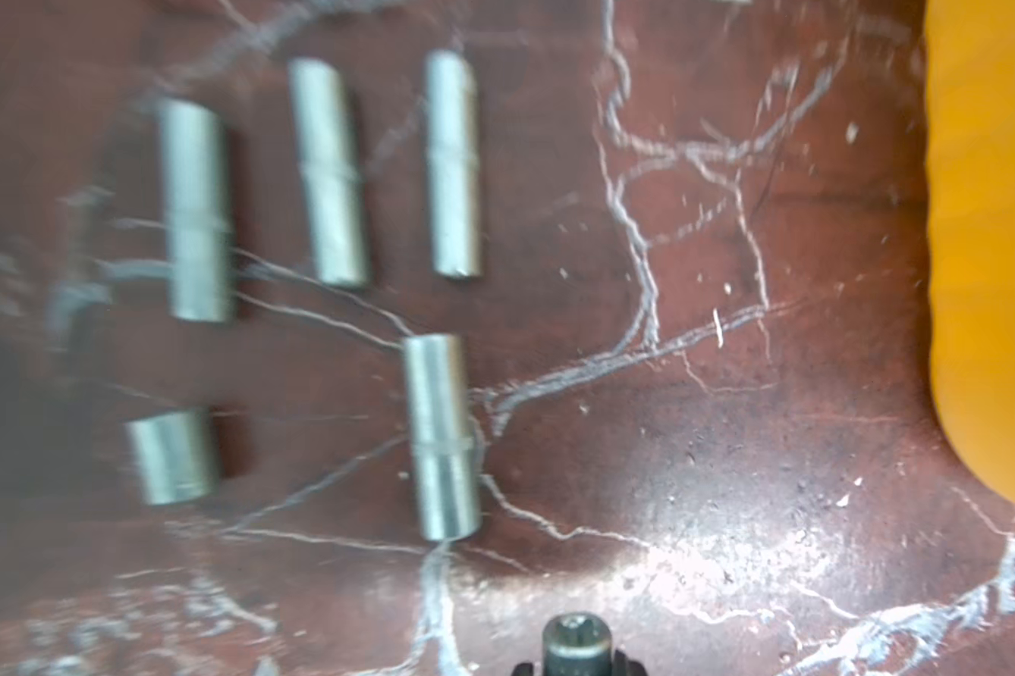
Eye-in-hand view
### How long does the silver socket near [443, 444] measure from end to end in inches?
Roughly 2 inches.

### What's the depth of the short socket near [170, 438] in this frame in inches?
Approximately 5 inches.

